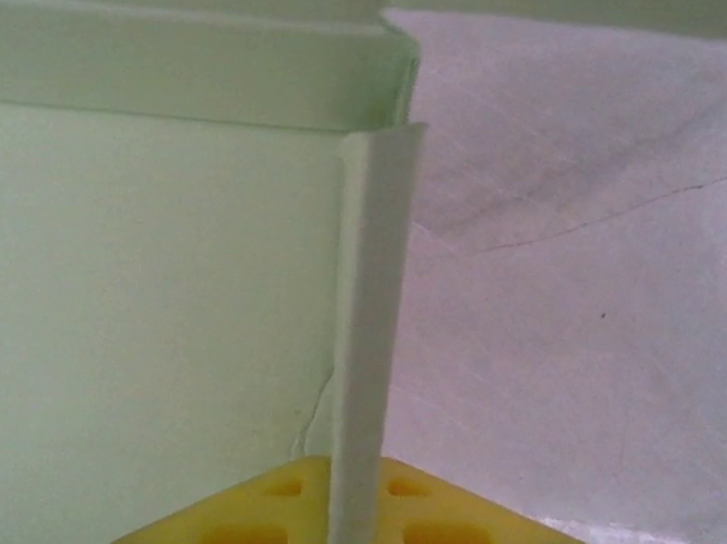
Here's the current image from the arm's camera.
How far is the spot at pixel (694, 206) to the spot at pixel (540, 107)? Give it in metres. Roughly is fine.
0.05 m

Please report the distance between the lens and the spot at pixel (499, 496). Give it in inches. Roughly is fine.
8 in

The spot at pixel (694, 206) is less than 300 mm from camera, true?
Yes

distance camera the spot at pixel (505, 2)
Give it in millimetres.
175 mm

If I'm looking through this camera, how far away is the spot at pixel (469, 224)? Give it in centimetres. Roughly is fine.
19 cm

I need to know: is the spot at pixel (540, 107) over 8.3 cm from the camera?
Yes

